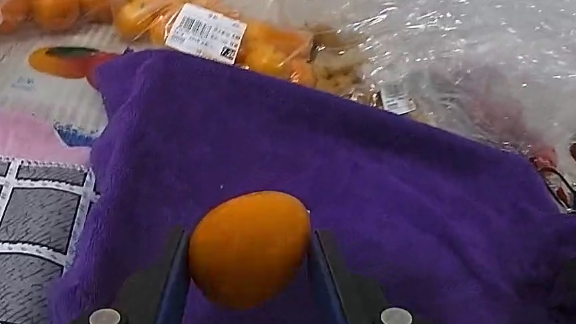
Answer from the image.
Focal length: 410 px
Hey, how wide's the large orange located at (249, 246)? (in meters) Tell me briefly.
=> 0.038 m or so.
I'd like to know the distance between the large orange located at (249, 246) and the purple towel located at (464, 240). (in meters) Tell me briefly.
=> approx 0.211 m
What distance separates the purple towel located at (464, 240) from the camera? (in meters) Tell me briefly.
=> Maybe 0.249 m.
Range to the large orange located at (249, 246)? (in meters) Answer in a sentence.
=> It's roughly 0.105 m from the lens.
